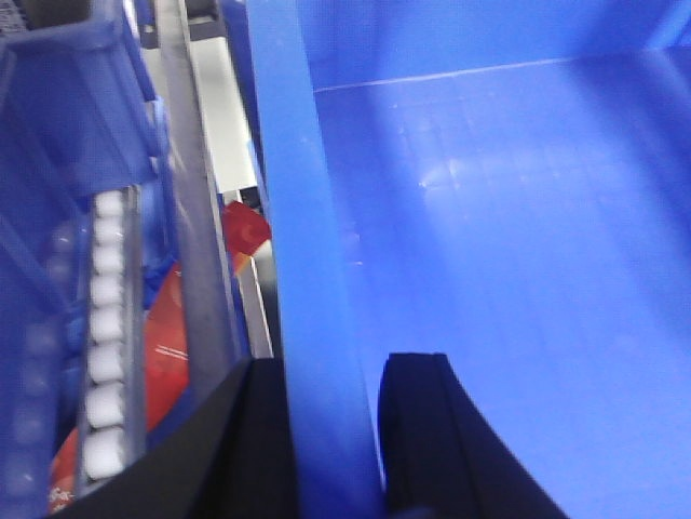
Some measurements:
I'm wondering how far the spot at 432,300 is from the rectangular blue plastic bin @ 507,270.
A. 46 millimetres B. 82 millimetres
A
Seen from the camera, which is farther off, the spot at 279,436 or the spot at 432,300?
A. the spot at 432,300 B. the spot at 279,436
A
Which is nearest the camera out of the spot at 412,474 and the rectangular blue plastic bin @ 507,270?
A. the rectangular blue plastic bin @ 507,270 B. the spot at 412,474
B
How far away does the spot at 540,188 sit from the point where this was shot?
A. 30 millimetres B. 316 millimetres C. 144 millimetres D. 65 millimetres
B
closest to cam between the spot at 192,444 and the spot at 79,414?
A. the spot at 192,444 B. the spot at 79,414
A
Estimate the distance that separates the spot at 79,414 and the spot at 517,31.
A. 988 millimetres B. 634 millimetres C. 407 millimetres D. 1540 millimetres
C
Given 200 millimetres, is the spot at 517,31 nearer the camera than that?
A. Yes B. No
B
